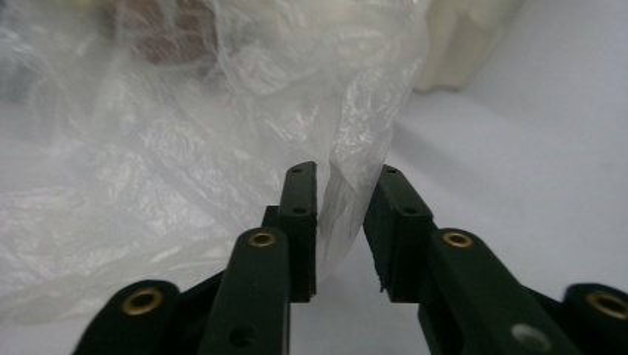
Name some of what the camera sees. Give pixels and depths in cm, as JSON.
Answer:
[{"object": "bag", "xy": [224, 133], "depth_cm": 16.5}, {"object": "empty white bin", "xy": [465, 45], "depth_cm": 18.2}]

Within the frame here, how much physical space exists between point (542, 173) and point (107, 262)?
191mm

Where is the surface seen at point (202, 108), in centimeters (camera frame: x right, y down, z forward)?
(-6.0, -3.7, 17.3)

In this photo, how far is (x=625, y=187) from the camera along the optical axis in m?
0.143

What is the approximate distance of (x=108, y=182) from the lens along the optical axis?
0.153 m

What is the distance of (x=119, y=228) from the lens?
0.449ft

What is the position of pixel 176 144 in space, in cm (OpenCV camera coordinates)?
(-6.9, -1.7, 16.2)

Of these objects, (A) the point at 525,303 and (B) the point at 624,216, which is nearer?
(A) the point at 525,303

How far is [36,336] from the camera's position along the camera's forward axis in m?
0.111

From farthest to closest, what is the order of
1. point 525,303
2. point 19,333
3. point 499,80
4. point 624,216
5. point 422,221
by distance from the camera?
point 499,80 > point 624,216 > point 19,333 > point 422,221 > point 525,303

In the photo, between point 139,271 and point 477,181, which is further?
point 477,181

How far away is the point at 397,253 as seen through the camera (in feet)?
0.246

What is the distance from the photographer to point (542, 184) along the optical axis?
0.475 feet

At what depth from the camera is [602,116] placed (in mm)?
161

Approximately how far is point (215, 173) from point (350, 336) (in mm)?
90

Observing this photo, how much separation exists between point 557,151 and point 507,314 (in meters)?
0.138

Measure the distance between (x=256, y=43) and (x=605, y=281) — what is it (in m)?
0.200

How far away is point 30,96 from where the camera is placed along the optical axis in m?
0.182
